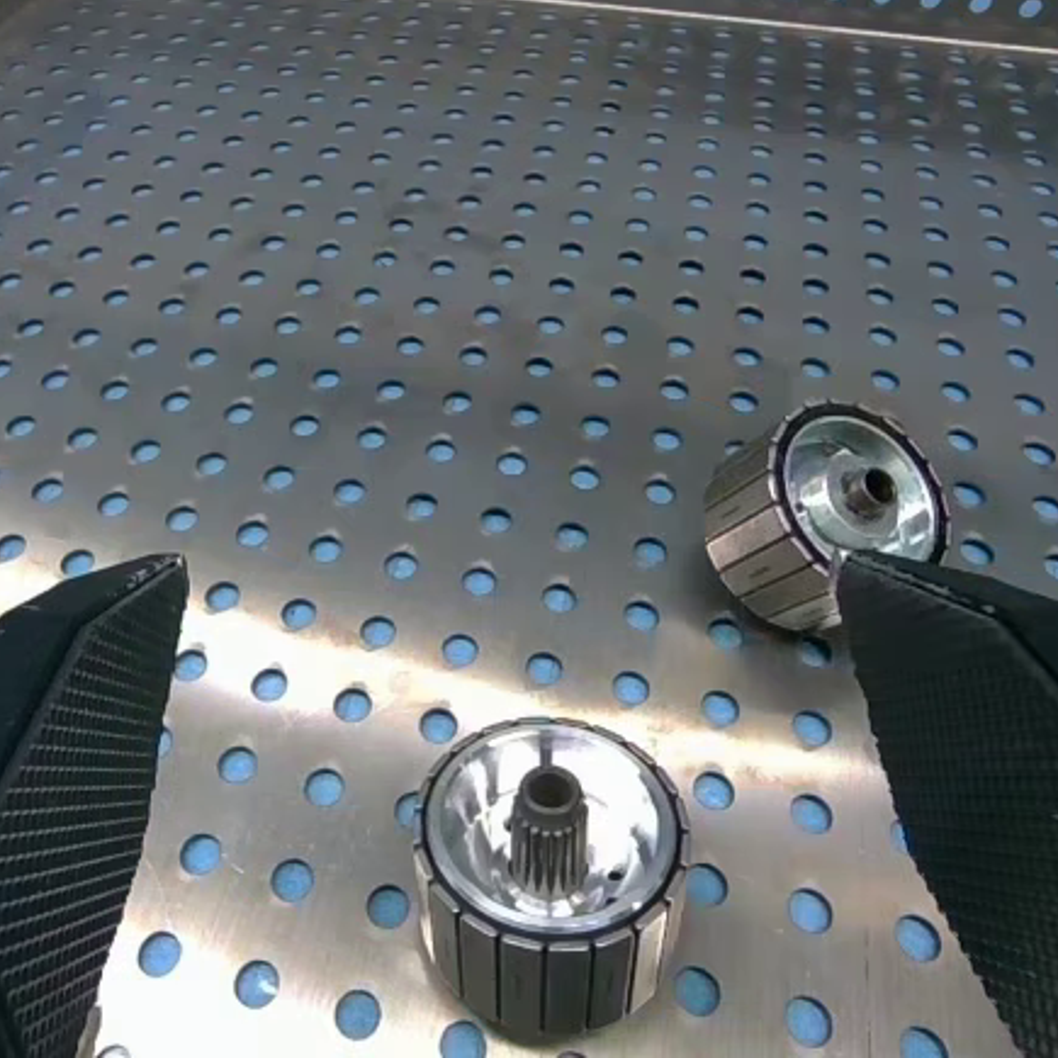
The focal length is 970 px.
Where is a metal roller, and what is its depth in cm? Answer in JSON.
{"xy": [550, 852], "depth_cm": 13.0}
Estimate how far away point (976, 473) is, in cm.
21.3
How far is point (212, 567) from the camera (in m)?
0.198
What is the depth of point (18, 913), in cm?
6.3
